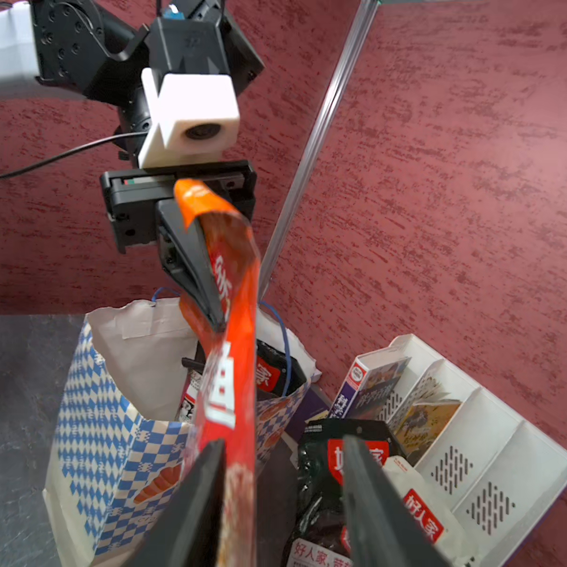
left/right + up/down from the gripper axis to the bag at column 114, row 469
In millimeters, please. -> Left: 158 mm / down: 196 mm
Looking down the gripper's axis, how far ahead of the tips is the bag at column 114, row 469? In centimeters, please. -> 12.8 cm
